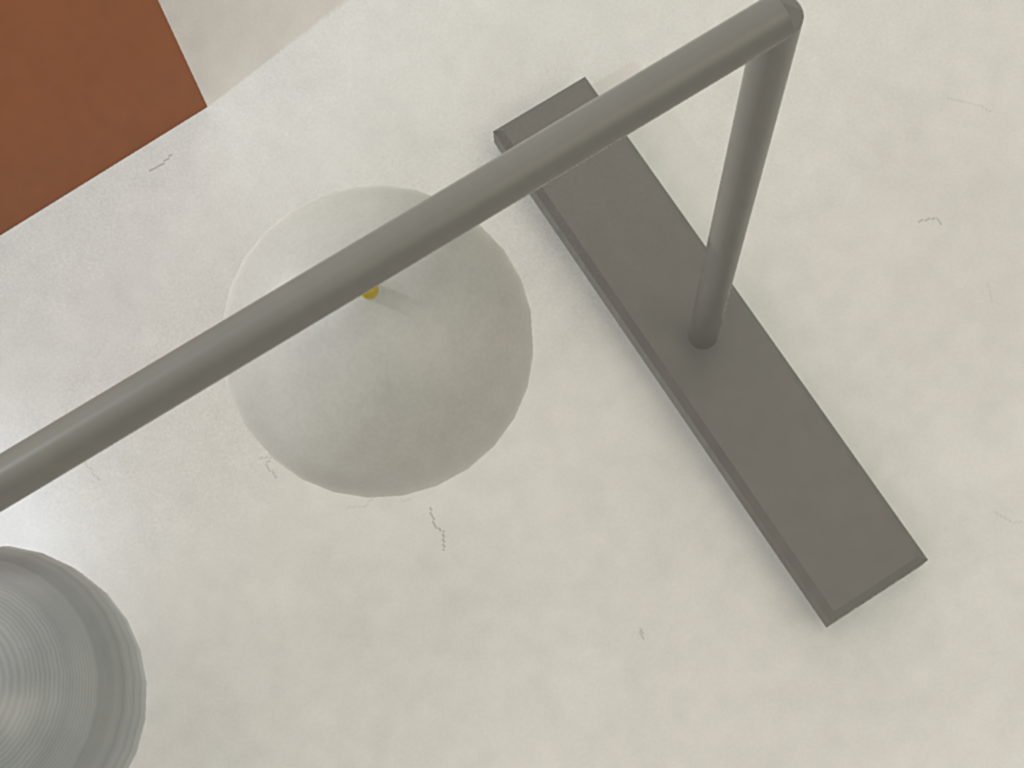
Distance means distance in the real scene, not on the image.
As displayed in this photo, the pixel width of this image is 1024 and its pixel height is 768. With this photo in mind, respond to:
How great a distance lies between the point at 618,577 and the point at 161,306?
14.5 centimetres

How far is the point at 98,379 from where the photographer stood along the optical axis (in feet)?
1.570

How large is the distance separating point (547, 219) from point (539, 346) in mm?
36

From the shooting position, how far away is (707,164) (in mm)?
490

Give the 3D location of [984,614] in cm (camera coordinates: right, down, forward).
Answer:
(12.1, 5.9, 45.4)

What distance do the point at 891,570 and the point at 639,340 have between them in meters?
0.088

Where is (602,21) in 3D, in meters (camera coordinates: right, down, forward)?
(0.026, -0.103, 0.503)

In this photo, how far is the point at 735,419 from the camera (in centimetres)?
45.8

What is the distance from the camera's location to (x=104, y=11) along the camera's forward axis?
1.409 feet

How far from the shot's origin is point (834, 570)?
446mm

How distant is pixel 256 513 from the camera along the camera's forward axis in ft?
1.532

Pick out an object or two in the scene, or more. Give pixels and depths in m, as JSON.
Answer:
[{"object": "ball", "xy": [386, 355], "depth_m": 0.295}]

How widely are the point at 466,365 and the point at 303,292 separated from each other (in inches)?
1.37

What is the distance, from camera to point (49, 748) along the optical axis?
0.353 m

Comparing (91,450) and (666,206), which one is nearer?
(91,450)

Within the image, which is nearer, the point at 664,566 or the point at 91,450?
the point at 91,450

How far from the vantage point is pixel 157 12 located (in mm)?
444

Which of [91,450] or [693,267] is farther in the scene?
[693,267]
